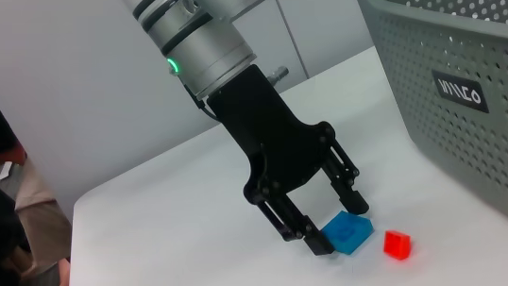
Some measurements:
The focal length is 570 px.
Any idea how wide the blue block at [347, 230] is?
3.3 centimeters
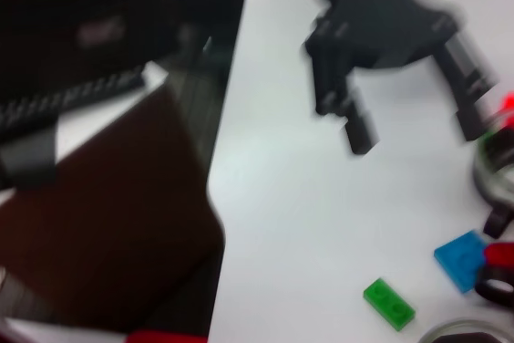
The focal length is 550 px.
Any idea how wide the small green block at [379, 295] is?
1.7 centimeters
